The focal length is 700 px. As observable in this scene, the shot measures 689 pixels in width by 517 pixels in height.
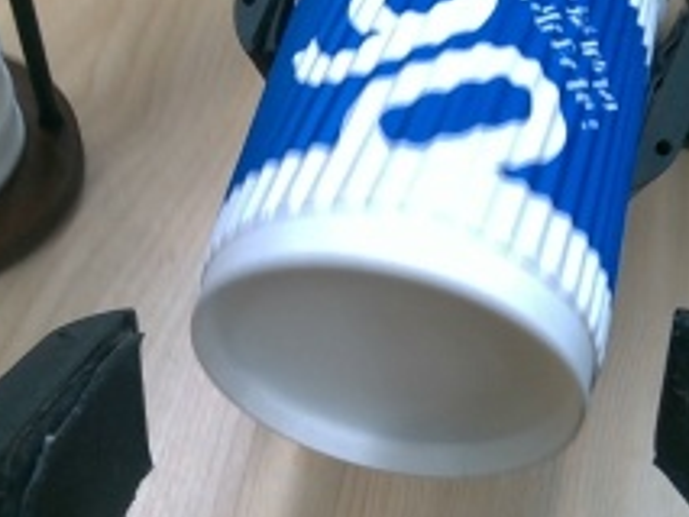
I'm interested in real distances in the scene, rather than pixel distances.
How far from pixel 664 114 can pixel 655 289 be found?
125 millimetres

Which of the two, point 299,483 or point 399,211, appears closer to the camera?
point 399,211

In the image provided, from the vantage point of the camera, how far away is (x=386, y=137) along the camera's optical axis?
92 mm

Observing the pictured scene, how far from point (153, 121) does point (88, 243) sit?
2.39 inches

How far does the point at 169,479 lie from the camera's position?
0.600ft

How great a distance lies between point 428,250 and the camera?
85mm

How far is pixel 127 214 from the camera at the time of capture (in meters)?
0.235

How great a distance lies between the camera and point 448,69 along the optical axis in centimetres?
9.5

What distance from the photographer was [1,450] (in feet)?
0.203

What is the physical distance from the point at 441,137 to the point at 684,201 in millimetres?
217

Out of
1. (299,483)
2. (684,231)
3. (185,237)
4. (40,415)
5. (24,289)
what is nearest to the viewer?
(40,415)

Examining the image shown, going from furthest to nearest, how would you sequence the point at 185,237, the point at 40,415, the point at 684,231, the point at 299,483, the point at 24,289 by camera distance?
the point at 684,231 > the point at 185,237 > the point at 24,289 > the point at 299,483 > the point at 40,415

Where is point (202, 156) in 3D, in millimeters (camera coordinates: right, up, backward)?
(-52, 36, -255)

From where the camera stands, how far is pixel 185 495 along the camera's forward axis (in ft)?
0.593

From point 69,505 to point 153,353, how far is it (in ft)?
0.444

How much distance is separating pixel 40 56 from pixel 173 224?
0.213ft

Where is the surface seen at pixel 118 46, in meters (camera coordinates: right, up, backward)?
(-0.091, 0.085, -0.286)

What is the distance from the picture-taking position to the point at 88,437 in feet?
0.253

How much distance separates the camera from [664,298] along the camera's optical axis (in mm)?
242

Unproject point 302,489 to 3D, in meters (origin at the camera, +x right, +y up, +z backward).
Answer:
(-0.011, -0.063, -0.186)

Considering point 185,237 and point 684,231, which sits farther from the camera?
point 684,231

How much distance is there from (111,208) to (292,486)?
0.370 ft
